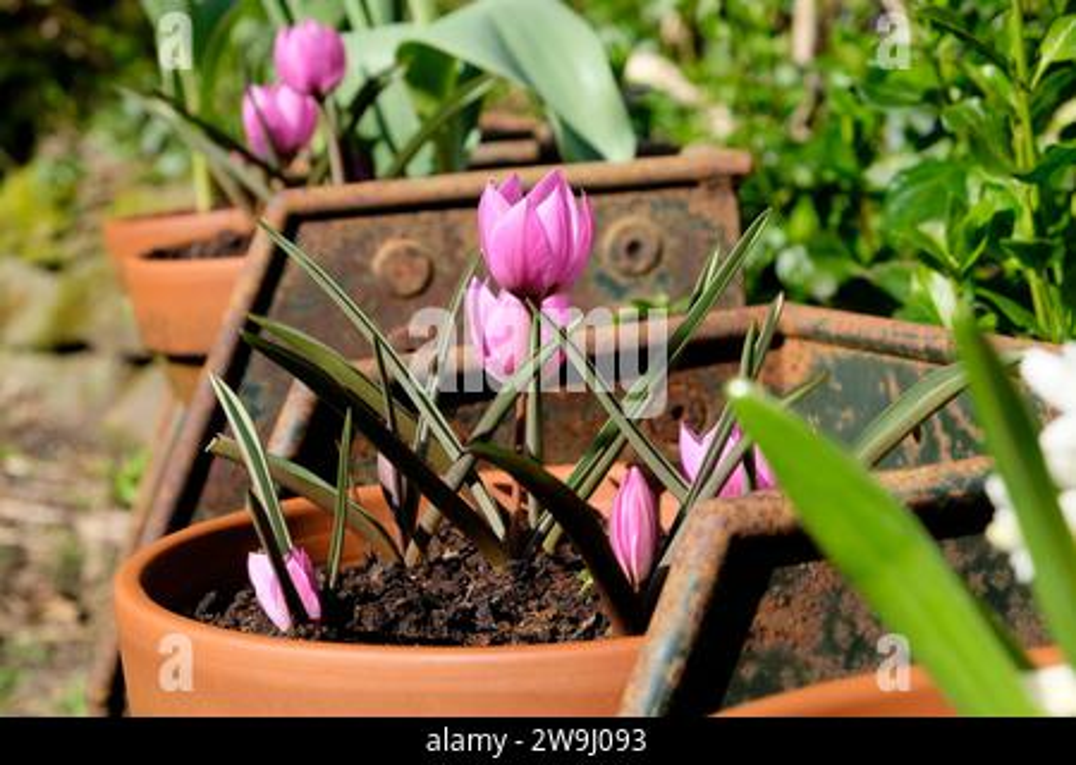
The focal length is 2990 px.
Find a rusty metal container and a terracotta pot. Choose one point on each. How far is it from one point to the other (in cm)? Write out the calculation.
Rusty metal container: at (426, 268), depth ≈ 127.4 cm
Terracotta pot: at (331, 665), depth ≈ 80.8 cm
Gap in the image plane ≈ 12.5 cm
Depth gap = 127.4 − 80.8 = 46.6 cm
Straight-line distance = √(gap in the image plane² + depth gap²) = √(12.5² + 46.6²) = 48.2 cm
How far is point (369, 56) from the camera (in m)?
1.48
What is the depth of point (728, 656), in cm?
77.7
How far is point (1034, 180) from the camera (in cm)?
111.1
